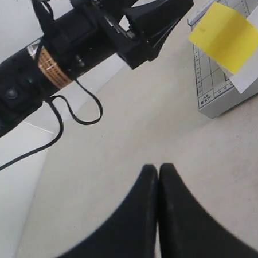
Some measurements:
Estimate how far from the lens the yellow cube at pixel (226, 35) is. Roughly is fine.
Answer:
Somewhere near 14 in.
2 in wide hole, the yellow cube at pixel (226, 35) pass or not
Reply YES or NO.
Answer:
NO
